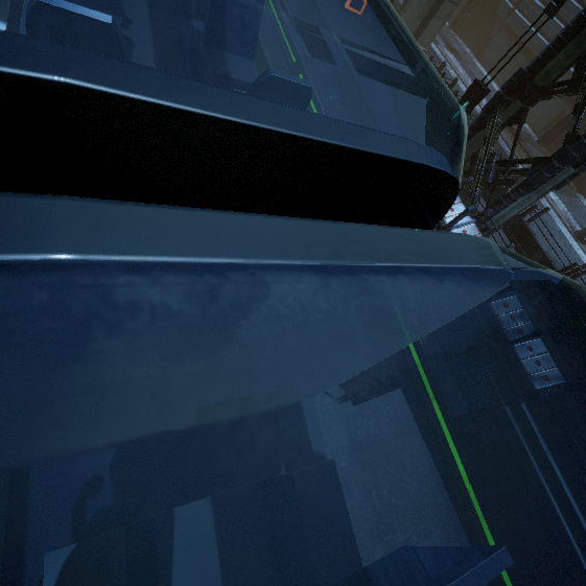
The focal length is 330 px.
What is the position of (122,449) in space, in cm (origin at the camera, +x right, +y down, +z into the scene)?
(-164, 150, 324)

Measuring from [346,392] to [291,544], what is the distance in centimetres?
578

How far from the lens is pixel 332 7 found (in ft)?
51.8

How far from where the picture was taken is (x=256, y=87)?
2.19 m

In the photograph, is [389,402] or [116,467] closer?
[116,467]

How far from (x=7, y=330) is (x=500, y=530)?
7977mm

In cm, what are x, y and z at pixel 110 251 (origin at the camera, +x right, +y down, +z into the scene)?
(-32, -7, 58)

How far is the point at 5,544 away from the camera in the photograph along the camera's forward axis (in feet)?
8.65

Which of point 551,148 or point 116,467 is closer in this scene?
point 116,467

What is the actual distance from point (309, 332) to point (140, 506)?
295 cm

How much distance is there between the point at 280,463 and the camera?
3807 millimetres

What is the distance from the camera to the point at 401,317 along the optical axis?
4.64 ft

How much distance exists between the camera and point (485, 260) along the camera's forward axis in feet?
3.67

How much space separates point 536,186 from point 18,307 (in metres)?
11.2

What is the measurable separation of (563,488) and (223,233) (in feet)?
21.8

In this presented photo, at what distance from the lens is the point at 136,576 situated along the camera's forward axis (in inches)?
60.4

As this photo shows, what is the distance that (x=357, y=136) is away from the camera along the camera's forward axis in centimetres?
114

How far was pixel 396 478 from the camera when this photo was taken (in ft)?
23.1

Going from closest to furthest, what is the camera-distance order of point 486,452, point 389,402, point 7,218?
point 7,218 < point 486,452 < point 389,402

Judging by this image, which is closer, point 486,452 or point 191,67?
point 191,67

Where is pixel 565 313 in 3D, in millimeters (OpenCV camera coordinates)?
(8648, 647, 10685)

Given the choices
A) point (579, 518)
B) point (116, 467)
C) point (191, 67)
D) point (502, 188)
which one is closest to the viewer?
point (116, 467)

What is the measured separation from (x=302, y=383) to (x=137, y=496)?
2.06 metres
